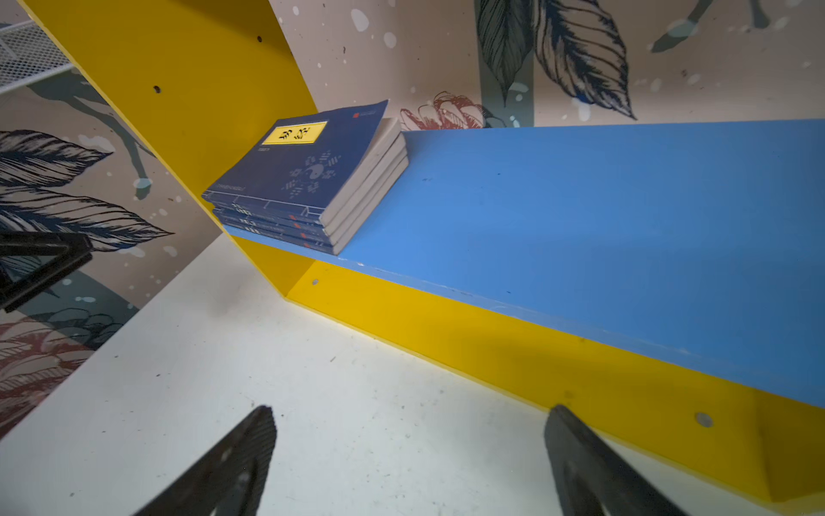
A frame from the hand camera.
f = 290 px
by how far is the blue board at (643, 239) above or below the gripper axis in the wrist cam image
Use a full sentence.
The vertical component of the blue board at (643, 239)'s offset from the gripper axis, in the wrist image, is 0.6 inches up.

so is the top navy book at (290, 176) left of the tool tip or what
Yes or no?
yes

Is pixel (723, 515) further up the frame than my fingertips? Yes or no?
No.

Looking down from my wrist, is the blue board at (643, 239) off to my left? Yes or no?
no

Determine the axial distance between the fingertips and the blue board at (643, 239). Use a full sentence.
Projected onto the approach axis, the distance from the fingertips to the blue board at (643, 239) comes to 3.9 inches.

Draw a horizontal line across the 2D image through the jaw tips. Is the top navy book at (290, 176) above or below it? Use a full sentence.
In the 2D image, the top navy book at (290, 176) is above the jaw tips.

